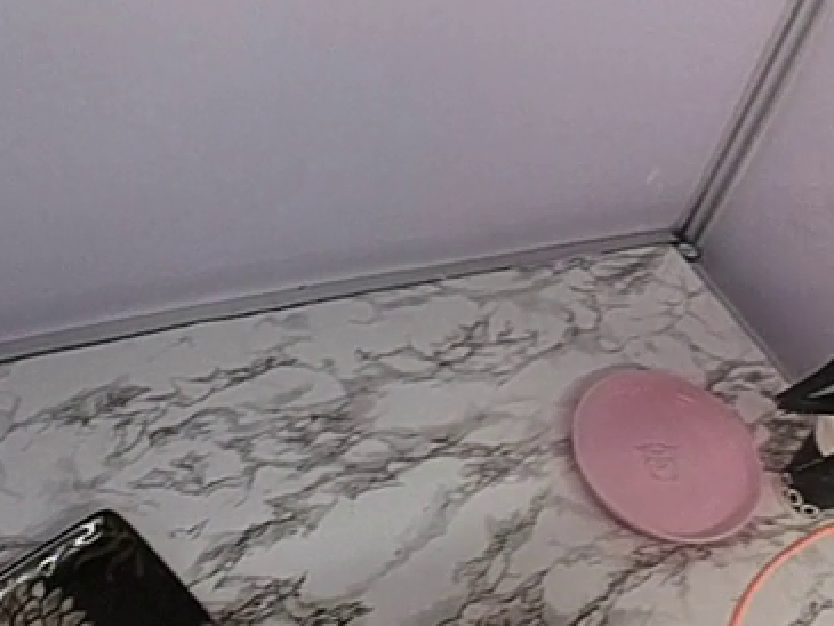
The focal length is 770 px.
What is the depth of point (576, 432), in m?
0.712
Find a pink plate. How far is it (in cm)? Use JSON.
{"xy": [666, 453], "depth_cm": 74.3}
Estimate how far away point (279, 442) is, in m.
0.639
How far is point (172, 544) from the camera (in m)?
0.543
